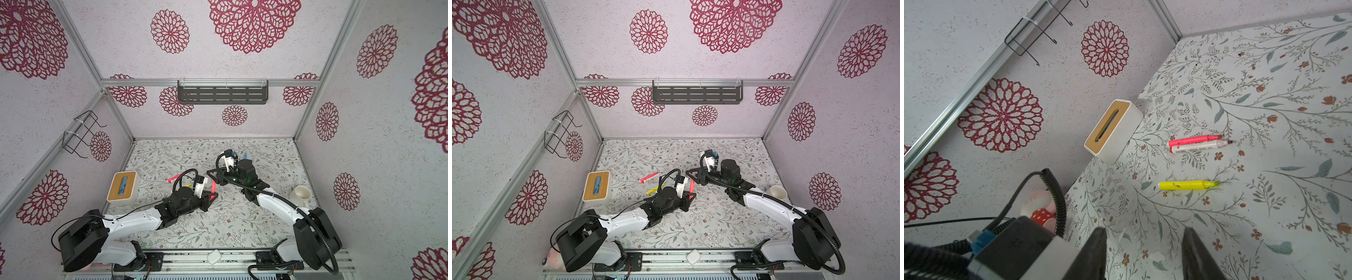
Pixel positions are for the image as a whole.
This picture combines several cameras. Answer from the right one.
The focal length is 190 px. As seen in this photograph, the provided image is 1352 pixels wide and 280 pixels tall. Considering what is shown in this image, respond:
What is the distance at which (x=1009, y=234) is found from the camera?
0.111 meters

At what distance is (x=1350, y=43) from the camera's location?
0.271 m

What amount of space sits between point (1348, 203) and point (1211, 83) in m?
0.319

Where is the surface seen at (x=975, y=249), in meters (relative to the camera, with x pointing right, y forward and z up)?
(-0.084, 0.119, -0.056)

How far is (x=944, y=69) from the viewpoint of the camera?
0.515 m

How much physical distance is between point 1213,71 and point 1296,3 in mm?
212

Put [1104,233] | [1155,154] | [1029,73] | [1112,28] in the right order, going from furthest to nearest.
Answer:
[1112,28] → [1029,73] → [1155,154] → [1104,233]

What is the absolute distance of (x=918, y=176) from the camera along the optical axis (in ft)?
1.861

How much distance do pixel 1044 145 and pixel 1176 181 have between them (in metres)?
0.478

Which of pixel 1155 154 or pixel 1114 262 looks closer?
pixel 1114 262

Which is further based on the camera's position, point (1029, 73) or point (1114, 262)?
point (1029, 73)

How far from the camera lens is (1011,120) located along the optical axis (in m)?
0.612

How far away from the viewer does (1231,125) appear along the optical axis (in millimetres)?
355

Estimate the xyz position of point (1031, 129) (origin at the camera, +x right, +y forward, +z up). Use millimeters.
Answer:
(-303, 644, 33)

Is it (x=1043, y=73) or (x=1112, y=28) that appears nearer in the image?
(x=1043, y=73)

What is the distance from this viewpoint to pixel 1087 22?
61.0 cm

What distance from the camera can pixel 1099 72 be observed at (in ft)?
2.211

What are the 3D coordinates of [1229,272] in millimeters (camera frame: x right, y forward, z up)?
(134, 252, -162)

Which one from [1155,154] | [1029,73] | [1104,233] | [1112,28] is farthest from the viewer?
[1112,28]

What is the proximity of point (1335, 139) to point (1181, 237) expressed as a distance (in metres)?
0.253

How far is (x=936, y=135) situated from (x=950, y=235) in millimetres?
301

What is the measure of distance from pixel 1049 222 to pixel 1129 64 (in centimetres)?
54.0

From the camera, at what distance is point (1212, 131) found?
0.379 m
